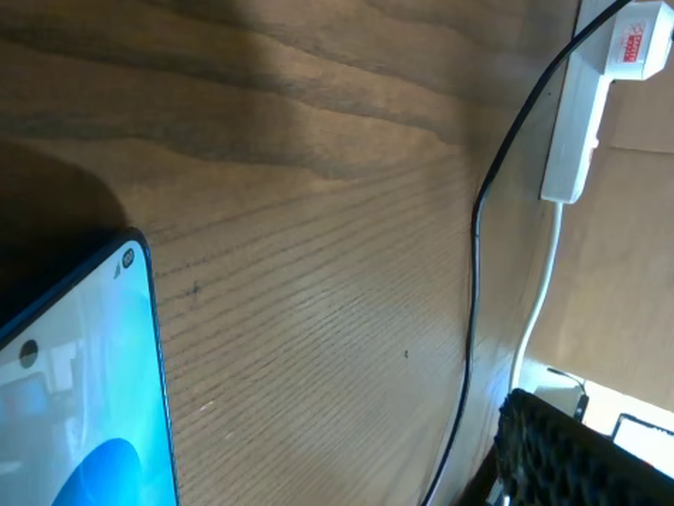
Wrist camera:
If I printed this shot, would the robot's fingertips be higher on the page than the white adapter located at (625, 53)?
No.
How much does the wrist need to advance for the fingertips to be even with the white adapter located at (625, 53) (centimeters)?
The along-axis distance from the fingertips to the white adapter located at (625, 53) works out to 27.6 centimeters.
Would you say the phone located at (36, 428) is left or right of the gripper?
Relative to the gripper, the phone located at (36, 428) is on the left.
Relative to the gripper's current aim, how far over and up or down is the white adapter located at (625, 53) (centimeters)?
To center the white adapter located at (625, 53) on the tool axis, the gripper moves 22.5 centimeters to the right and 5.7 centimeters up.
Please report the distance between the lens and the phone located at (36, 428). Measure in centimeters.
The camera is separated from the phone located at (36, 428) by 7.4 centimeters.
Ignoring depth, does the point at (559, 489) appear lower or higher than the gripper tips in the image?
In the image, the point at (559, 489) appears lower than the gripper tips.
